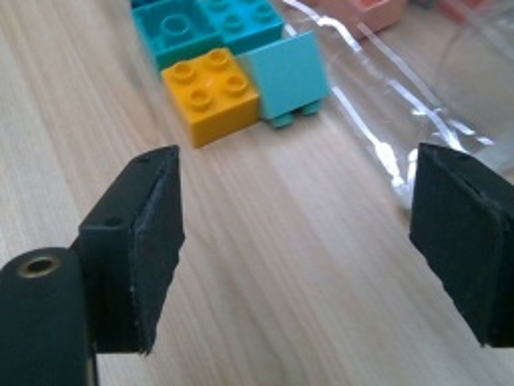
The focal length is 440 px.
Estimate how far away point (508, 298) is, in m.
0.071
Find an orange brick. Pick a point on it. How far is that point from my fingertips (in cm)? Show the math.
Where the fingertips would meet: pixel (296, 170), depth ≈ 11.2 cm
Orange brick: pixel (213, 95), depth ≈ 18.0 cm
Forward = object depth - fingertip depth = 18.0 - 11.2 = 6.8 cm
Right of the fingertips ≈ -2.9 cm
Down from the fingertips ≈ -2.7 cm
Distance = √(forward² + right² + down²) = √(6.8² + (-2.9)² + (-2.7)²) = 7.9 cm
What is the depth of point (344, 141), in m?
0.195
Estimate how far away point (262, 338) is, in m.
0.149
